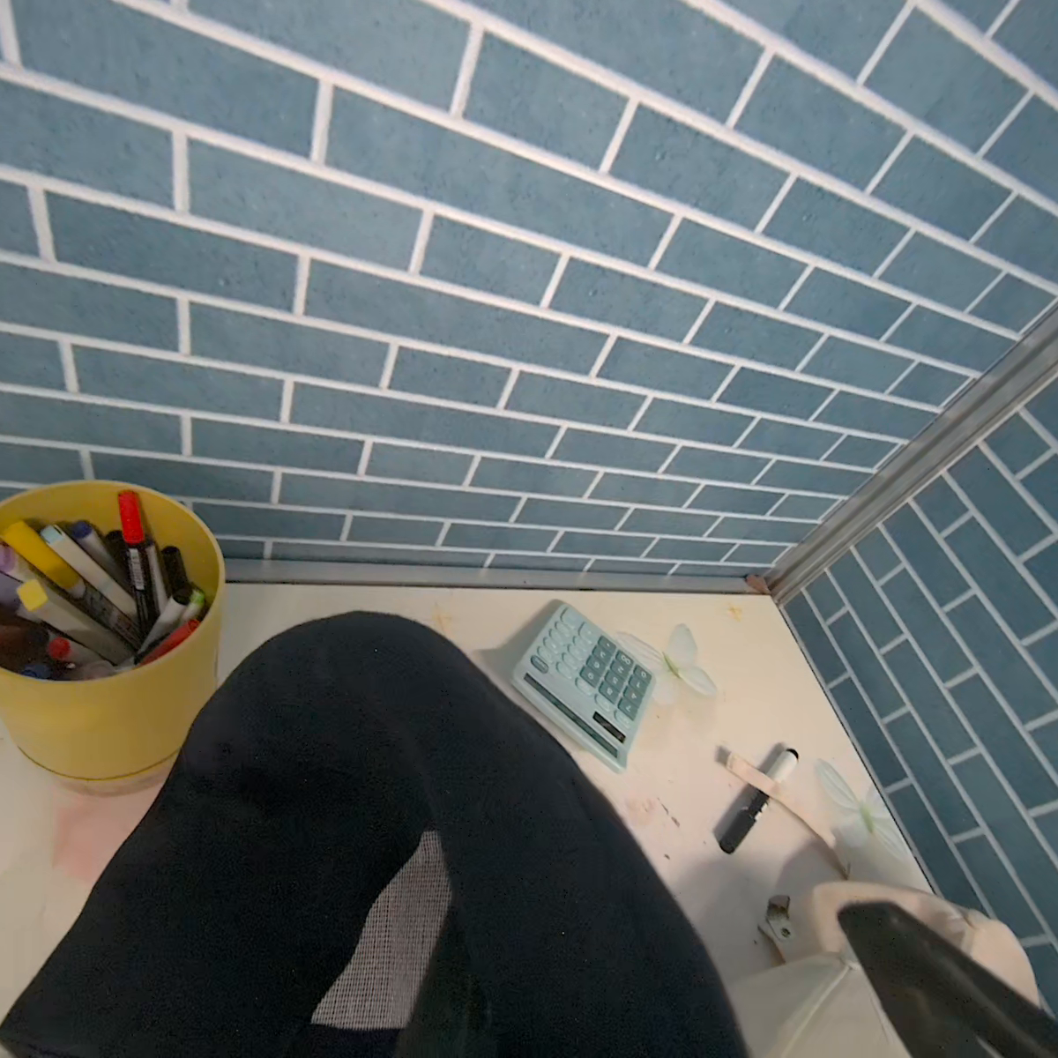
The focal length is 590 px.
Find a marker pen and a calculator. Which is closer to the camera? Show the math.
Marker pen: at (66, 548), depth ~ 31.8 cm
Calculator: at (584, 681), depth ~ 54.0 cm
Comparison: 31.8 < 54.0
Answer: marker pen
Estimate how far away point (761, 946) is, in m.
0.488
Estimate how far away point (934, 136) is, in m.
0.380
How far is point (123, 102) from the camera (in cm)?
27.4
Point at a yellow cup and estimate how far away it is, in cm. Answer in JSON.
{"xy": [101, 733], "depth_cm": 30.2}
